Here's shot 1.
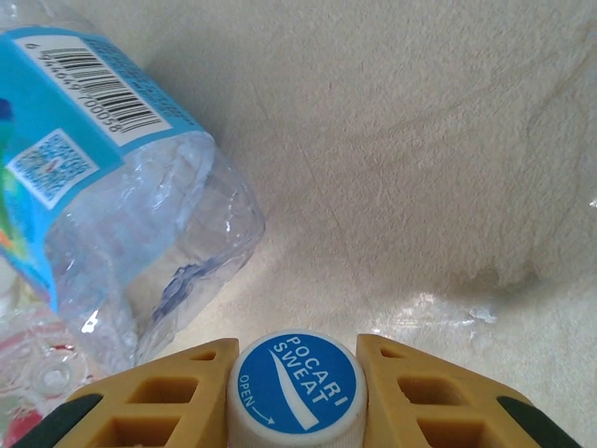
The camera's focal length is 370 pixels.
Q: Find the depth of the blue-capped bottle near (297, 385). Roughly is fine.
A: The blue-capped bottle near (297, 385) sits about 7 cm away.
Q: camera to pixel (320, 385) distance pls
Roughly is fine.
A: About 7 cm.
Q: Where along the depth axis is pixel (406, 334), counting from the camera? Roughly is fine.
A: It's roughly 11 cm from the lens.
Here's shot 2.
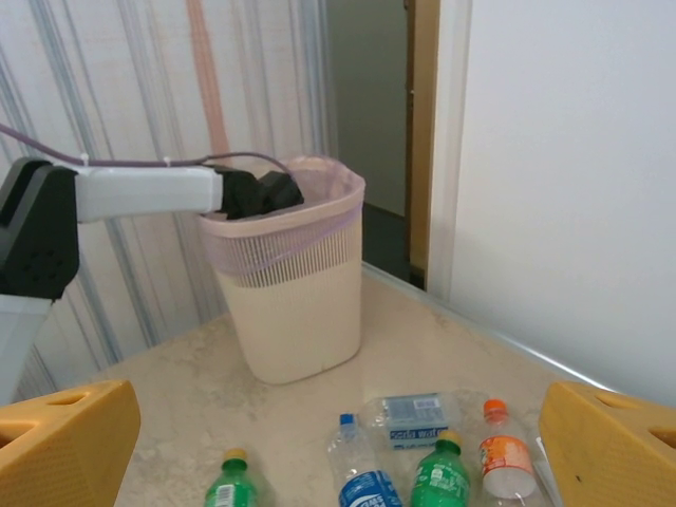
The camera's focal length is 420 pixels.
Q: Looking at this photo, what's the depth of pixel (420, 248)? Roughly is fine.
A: Around 95 cm.
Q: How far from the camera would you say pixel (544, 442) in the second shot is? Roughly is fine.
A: Looks like 9 cm.
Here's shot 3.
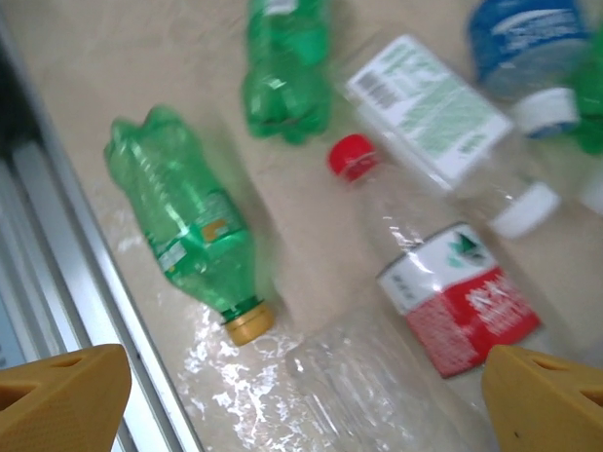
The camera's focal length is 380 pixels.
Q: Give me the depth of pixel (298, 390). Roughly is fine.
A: Close to 26 cm.
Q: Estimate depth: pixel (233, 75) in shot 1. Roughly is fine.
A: About 10 cm.
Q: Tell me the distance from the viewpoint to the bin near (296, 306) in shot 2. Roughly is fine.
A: Around 61 cm.
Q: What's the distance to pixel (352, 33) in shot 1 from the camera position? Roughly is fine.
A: The depth is 8 cm.
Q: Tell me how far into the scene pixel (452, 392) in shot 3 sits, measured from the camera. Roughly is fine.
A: Roughly 25 cm from the viewpoint.
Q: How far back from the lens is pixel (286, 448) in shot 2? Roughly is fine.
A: Looks like 57 cm.
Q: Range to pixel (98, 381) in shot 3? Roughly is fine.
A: It's 8 cm away.
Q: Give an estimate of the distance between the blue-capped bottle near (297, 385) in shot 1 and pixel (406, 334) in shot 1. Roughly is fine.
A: I get 5 cm.
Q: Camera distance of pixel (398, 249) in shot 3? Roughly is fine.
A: Close to 23 cm.
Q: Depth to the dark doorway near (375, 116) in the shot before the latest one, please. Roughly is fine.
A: 293 cm.
